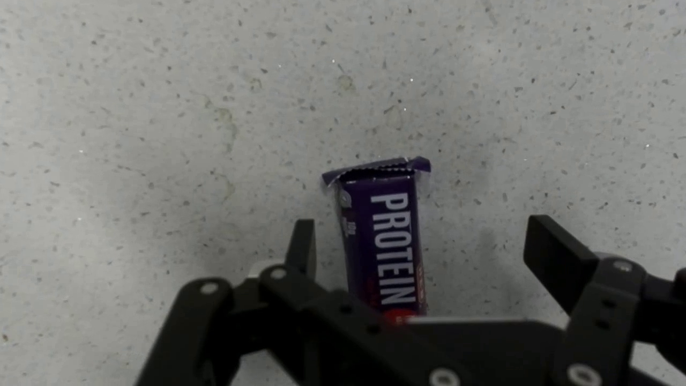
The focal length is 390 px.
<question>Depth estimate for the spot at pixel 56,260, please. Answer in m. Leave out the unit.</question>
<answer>0.210</answer>
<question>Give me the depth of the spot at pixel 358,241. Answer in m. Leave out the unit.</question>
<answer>0.187</answer>
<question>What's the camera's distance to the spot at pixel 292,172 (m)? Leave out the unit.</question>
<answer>0.196</answer>
